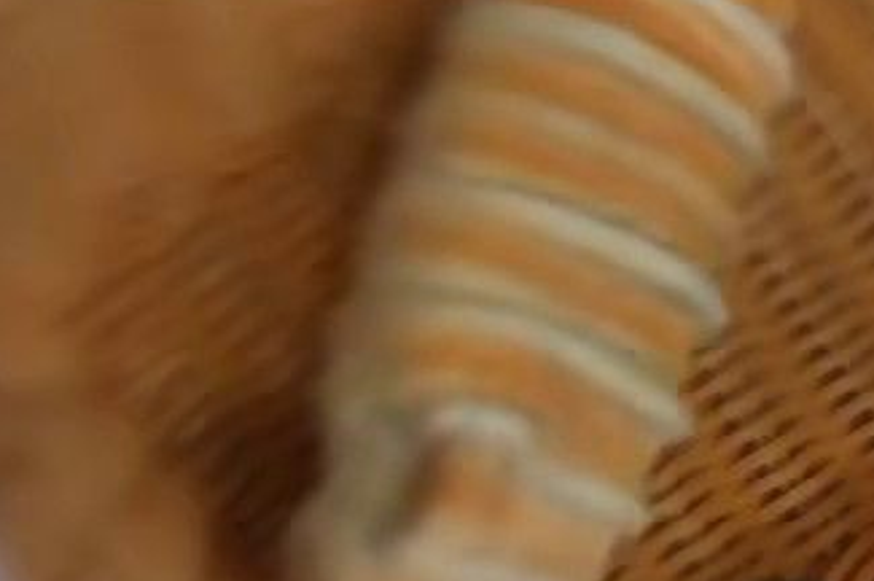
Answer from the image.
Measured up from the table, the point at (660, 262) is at 6.2 cm.
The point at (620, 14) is 6.3 cm above the table.
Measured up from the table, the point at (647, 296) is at 6.3 cm.
